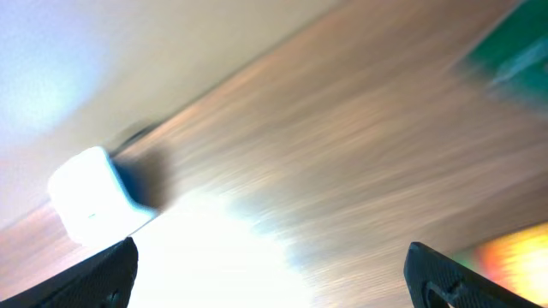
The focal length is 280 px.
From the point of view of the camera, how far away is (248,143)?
381 mm

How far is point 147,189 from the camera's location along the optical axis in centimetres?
45.4

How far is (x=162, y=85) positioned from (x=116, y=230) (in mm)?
233

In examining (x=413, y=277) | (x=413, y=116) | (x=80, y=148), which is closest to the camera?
(x=413, y=277)

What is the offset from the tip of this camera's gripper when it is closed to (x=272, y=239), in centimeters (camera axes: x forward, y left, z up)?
(23.4, -0.2, -6.8)

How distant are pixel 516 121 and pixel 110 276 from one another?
12.58 inches

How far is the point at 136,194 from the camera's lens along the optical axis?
0.463 meters

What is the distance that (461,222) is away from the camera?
0.248m

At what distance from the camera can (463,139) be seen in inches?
10.35

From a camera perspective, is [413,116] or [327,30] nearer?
[413,116]

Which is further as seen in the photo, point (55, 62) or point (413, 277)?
point (55, 62)

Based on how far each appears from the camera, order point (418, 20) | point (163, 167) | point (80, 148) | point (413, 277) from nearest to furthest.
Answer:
1. point (413, 277)
2. point (418, 20)
3. point (163, 167)
4. point (80, 148)

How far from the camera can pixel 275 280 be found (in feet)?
1.035

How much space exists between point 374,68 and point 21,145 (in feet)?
1.747

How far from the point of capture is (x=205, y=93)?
445mm

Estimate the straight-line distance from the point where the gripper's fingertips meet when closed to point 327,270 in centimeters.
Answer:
22.4

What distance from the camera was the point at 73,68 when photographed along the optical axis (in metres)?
0.340

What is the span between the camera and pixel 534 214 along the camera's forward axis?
226 millimetres

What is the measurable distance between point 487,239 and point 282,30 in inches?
13.12

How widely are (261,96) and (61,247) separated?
494 millimetres

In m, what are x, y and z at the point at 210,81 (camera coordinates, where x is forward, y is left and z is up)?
(0.433, 0.095, 0.112)

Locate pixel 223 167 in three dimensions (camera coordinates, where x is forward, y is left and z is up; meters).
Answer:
(0.391, 0.068, -0.020)

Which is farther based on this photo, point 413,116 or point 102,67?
point 102,67

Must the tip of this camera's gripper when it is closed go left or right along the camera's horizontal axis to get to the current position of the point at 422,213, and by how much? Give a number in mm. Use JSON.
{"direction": "right", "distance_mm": 145}

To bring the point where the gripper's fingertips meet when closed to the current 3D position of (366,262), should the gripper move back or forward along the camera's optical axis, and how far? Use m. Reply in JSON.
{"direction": "forward", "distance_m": 0.182}

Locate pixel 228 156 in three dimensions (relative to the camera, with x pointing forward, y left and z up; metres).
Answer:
(0.392, 0.061, -0.004)

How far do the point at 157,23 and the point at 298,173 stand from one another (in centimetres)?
24.1
